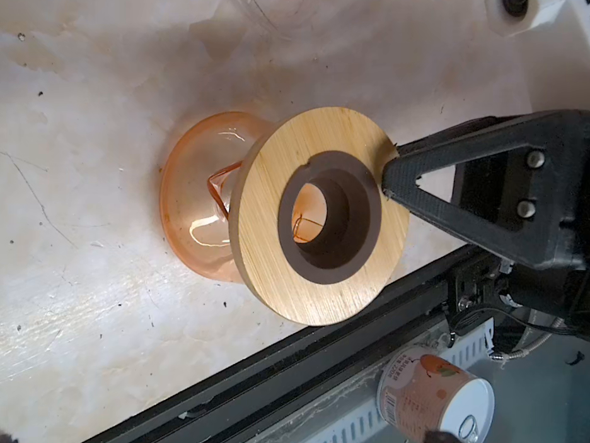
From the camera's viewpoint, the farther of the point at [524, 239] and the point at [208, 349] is the point at [208, 349].
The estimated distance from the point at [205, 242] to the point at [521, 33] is 208 millimetres.
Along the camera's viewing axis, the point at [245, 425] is 335 millimetres out.
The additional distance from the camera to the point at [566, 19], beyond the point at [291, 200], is 29 millimetres.
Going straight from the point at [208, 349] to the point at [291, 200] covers 157 millimetres.
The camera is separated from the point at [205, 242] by 285 millimetres.
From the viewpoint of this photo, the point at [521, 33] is 243 millimetres away.
